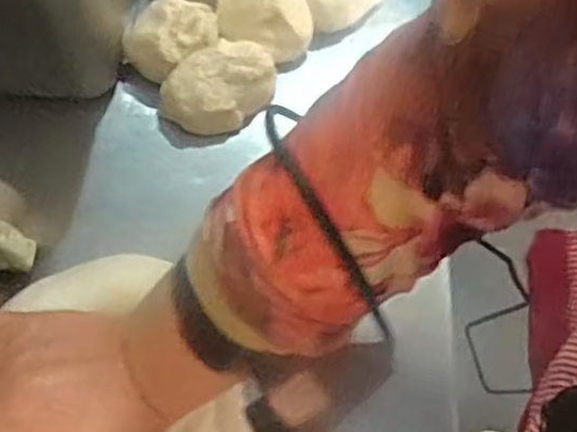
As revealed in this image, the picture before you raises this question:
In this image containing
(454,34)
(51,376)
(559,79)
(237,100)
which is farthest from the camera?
(237,100)

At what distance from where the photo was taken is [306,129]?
29.6cm

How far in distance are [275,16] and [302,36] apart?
2.8cm

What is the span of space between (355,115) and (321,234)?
5.0 centimetres

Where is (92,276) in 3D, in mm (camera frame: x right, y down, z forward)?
(-114, 36, 419)

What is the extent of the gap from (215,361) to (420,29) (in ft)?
0.585

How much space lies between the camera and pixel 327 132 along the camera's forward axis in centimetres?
28.2

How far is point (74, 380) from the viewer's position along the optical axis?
341 millimetres

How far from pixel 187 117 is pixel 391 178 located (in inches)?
11.70

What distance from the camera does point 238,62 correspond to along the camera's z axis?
1.745 feet

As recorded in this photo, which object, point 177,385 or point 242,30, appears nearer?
point 177,385

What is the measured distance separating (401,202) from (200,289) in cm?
10.1

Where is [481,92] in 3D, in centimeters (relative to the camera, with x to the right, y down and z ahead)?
(6.1, -4.0, 23.6)

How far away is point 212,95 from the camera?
52.9cm

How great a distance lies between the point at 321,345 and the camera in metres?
0.321

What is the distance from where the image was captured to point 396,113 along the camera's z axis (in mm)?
257

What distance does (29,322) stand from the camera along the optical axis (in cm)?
36.9

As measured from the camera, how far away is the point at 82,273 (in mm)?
421

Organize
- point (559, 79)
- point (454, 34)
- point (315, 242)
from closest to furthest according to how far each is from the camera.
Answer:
point (559, 79) → point (454, 34) → point (315, 242)

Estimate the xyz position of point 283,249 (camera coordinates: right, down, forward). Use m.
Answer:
(-0.002, 0.014, 0.297)

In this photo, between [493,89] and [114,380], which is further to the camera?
[114,380]

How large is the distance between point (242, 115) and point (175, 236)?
0.102 m

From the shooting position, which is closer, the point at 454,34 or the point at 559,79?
the point at 559,79
